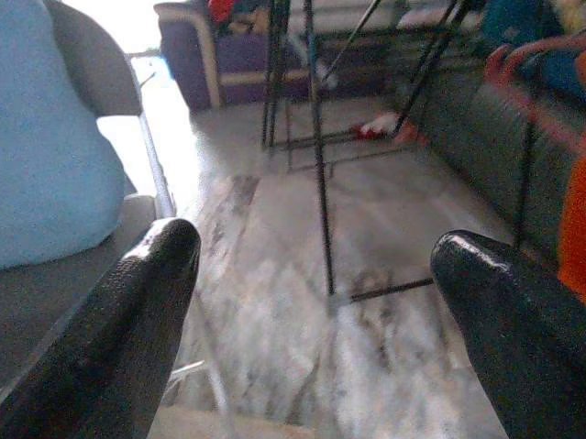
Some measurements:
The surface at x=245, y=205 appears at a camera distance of one hundred thirty centimetres.
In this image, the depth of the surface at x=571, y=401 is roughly six centimetres.
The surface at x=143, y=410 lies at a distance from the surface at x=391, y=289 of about ninety-seven centimetres.
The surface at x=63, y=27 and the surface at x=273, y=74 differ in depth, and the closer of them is the surface at x=63, y=27.
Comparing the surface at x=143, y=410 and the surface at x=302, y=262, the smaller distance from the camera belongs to the surface at x=143, y=410.
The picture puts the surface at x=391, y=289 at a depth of ninety-eight centimetres.
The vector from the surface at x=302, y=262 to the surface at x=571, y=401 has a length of one hundred five centimetres.
